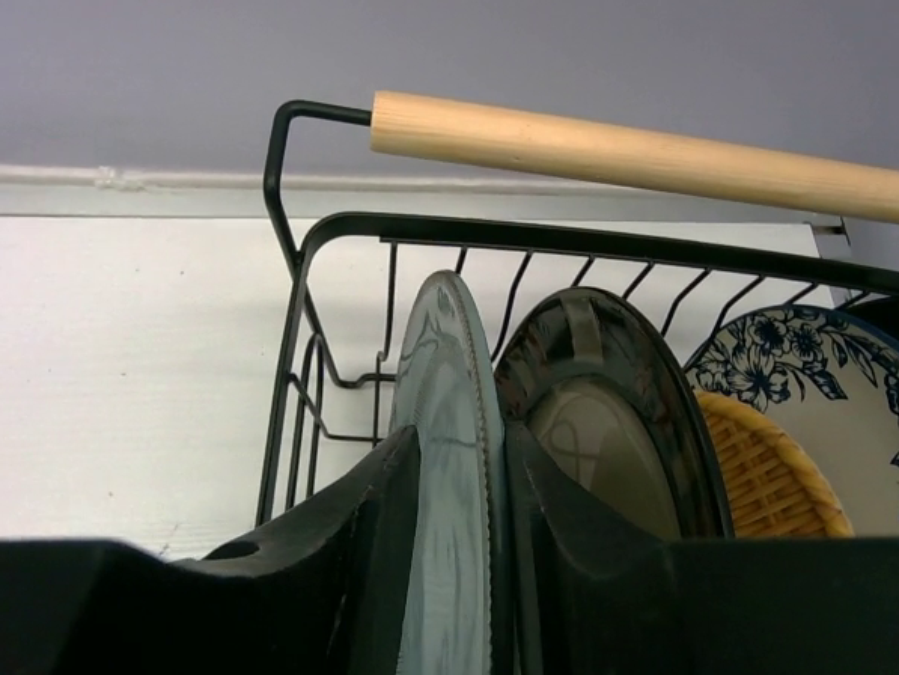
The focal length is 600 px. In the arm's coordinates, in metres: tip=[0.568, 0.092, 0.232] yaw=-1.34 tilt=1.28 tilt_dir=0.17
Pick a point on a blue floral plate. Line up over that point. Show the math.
Blue floral plate: at (841, 400)
Spot straight below the gripper: (461, 436)
Error right in the picture ~ 0.165 m
Error up in the picture ~ 0.036 m
Picture right, in the arm's axes = (cos(yaw), sin(yaw)) = (cos(-1.34), sin(-1.34)) = (0.229, -0.973)
Picture up, in the arm's axes = (-sin(yaw), cos(yaw)) = (0.973, 0.229)
Move = error right * picture right + error up * picture up = 0.165 * (0.229, -0.973) + 0.036 * (0.973, 0.229) = (0.073, -0.152) m
Target = tip + move = (0.568, 0.092) + (0.073, -0.152) = (0.641, -0.060) m
Distance to move = sqrt(0.073**2 + (-0.152)**2) = 0.169 m
Lined up before the move (within 0.02 m)? 0.169 >= 0.02, so no
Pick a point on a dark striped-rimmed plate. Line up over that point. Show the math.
Dark striped-rimmed plate: at (600, 431)
Spot straight below the gripper: (461, 436)
Error right in the picture ~ 0.063 m
Error up in the picture ~ 0.022 m
Picture right, in the arm's axes = (cos(yaw), sin(yaw)) = (cos(-1.34), sin(-1.34)) = (0.229, -0.973)
Picture up, in the arm's axes = (-sin(yaw), cos(yaw)) = (0.973, 0.229)
Move = error right * picture right + error up * picture up = 0.063 * (0.229, -0.973) + 0.022 * (0.973, 0.229) = (0.036, -0.056) m
Target = tip + move = (0.568, 0.092) + (0.036, -0.056) = (0.604, 0.036) m
Distance to move = sqrt(0.036**2 + (-0.056)**2) = 0.067 m
Lined up before the move (within 0.02 m)? 0.067 >= 0.02, so no
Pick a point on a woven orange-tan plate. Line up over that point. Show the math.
Woven orange-tan plate: at (758, 476)
Spot straight below the gripper: (461, 436)
Error right in the picture ~ 0.139 m
Error up in the picture ~ 0.009 m (as if seen from straight overhead; perspective puts the point's pixel below the landing spot)
Picture right, in the arm's axes = (cos(yaw), sin(yaw)) = (cos(-1.34), sin(-1.34)) = (0.229, -0.973)
Picture up, in the arm's axes = (-sin(yaw), cos(yaw)) = (0.973, 0.229)
Move = error right * picture right + error up * picture up = 0.139 * (0.229, -0.973) + 0.009 * (0.973, 0.229) = (0.041, -0.133) m
Target = tip + move = (0.568, 0.092) + (0.041, -0.133) = (0.609, -0.041) m
Distance to move = sqrt(0.041**2 + (-0.133)**2) = 0.139 m
Lined up before the move (within 0.02 m)? 0.139 >= 0.02, so no
